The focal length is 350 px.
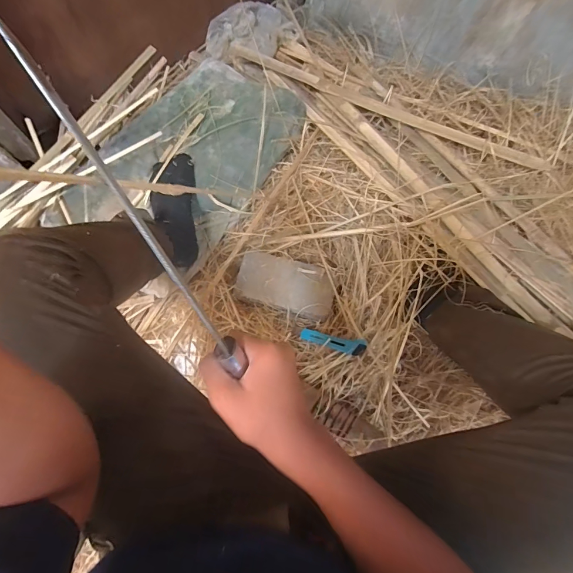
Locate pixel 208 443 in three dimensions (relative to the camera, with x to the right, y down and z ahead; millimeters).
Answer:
(-83, 166, 371)

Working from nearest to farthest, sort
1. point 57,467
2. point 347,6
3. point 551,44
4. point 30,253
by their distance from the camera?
point 57,467
point 30,253
point 551,44
point 347,6

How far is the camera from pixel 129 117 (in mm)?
897

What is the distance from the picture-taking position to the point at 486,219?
2.192 ft

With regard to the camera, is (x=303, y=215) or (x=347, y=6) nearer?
(x=303, y=215)

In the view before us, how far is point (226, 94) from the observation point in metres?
0.85

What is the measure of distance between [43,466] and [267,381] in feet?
0.55

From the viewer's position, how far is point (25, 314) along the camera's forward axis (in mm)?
323

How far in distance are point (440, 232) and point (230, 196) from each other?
445mm

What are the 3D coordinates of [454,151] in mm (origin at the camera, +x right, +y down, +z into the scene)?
(360, -290, 753)

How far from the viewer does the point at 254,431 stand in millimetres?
297

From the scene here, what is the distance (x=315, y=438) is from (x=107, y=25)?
3.201ft

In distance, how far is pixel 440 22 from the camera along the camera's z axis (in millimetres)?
770

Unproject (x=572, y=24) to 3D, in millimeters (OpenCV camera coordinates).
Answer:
(496, -454, 610)

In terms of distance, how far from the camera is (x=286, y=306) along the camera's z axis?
734 millimetres

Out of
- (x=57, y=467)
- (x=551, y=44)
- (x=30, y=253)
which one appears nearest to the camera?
(x=57, y=467)

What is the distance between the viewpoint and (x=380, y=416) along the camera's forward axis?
0.61 metres

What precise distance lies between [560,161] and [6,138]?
111.6 cm

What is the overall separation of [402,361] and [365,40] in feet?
2.77

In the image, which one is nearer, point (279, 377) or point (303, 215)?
point (279, 377)

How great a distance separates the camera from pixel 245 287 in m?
0.74

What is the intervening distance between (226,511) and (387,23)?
3.454ft
